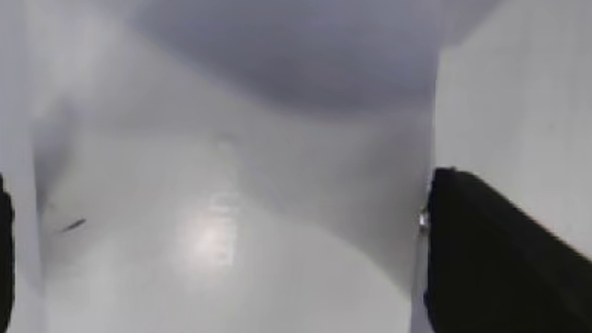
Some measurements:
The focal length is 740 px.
- Needed: the hand-frame displacement taking the fingertips to the white eraser. Use meters.
- Shift 0.003 m right, 0.021 m up and 0.001 m back.
